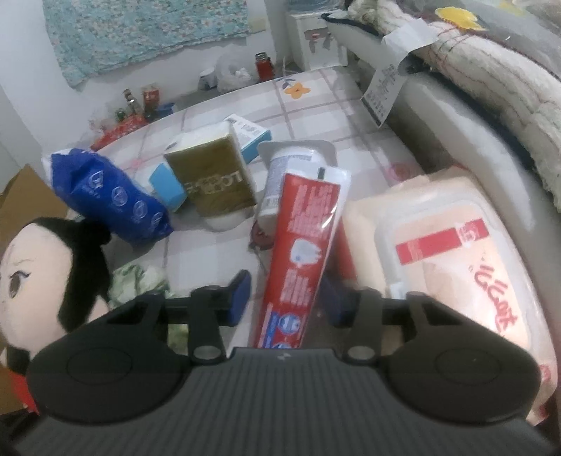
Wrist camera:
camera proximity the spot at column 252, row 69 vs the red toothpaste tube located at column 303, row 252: the red toothpaste tube located at column 303, row 252
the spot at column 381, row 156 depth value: 0.236 metres
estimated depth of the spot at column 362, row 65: 0.351 metres
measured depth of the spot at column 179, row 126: 0.364 metres
